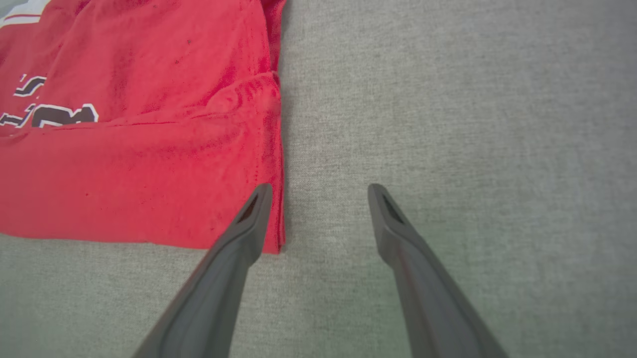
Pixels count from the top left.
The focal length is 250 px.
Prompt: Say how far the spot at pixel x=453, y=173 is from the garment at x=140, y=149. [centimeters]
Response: Roughly 18.2 centimeters.

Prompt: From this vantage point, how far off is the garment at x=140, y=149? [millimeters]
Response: Roughly 151 millimeters.

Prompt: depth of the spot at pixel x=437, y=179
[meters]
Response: Roughly 0.119 meters.

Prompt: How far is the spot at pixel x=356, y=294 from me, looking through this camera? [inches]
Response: Roughly 4.6 inches.

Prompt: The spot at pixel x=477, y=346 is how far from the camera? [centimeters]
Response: Roughly 5.0 centimeters.

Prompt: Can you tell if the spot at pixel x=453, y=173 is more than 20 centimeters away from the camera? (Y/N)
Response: N.

